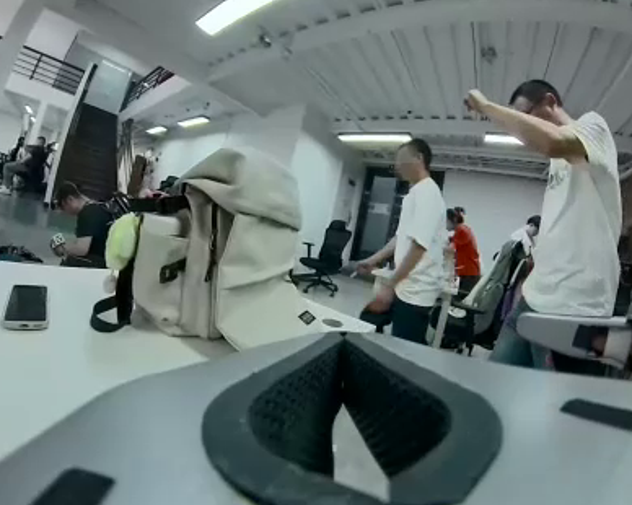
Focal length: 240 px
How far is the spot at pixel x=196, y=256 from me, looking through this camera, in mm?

~397 mm

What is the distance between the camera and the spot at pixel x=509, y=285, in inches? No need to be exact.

~56 in

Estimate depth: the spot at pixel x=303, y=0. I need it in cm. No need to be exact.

~145 cm

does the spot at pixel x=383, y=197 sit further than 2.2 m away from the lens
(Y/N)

Y

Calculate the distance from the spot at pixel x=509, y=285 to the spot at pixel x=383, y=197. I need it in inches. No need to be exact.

~150 in

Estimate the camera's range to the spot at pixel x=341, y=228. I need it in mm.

~3846 mm

